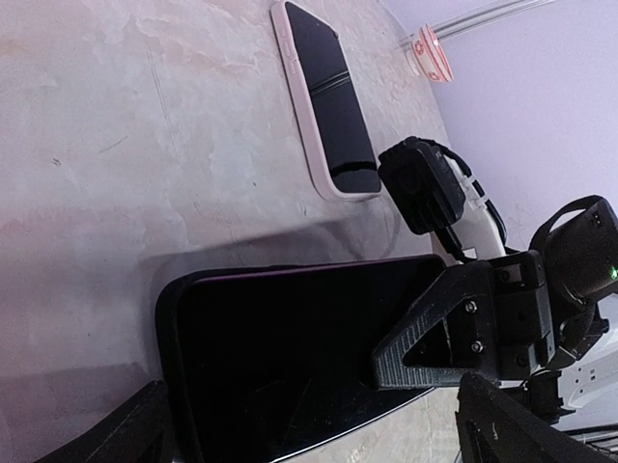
Given the wrist camera frame, should the end effector be moved up or down to point directly at the phone seen at (329,115)? Answer: Up, toward the phone seen at (329,115).
Q: in the tool frame, how should the end effector translate to align with the pink case seen at (310,132)? Answer: Move the gripper 0mm to the left and 54mm up.
What's the remaining forward stroke to the pink case seen at (310,132)? Answer: The pink case seen at (310,132): 137mm.
